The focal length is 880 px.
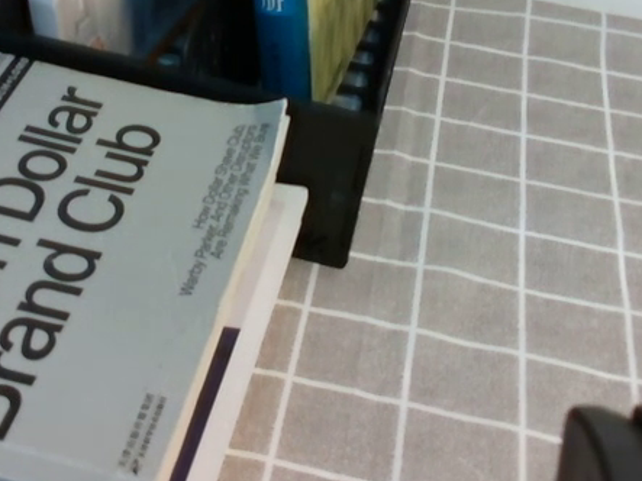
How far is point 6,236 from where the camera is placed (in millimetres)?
289

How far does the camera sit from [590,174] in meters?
0.49

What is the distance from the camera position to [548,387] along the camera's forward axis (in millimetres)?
387

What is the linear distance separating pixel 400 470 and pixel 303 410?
4.5 cm

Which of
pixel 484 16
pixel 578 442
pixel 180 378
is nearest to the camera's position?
pixel 578 442

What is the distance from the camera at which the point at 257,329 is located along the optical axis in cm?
32.8

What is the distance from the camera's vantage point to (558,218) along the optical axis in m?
0.46

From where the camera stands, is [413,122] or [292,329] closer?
[292,329]

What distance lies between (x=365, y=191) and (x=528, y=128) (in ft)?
0.38

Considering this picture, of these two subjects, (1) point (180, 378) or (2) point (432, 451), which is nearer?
(1) point (180, 378)

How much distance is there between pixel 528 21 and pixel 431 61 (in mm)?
89

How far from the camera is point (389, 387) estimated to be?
374 millimetres

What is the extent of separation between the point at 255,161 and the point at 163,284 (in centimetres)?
6.7

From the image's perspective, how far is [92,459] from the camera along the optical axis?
242 millimetres

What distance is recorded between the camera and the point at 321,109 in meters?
0.35

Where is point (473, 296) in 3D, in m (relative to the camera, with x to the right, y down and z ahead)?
(0.071, 0.026, 0.416)

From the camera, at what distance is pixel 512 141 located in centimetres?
49.8

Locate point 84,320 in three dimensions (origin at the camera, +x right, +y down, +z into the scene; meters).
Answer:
(-0.074, 0.025, 0.271)

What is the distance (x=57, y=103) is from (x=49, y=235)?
0.224 ft

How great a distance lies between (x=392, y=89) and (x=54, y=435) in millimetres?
327

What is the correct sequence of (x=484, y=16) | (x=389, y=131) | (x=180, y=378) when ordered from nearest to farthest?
(x=180, y=378) → (x=389, y=131) → (x=484, y=16)

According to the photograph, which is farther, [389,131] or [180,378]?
[389,131]

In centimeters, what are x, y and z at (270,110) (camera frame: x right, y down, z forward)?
(-2.0, -5.1, 34.1)
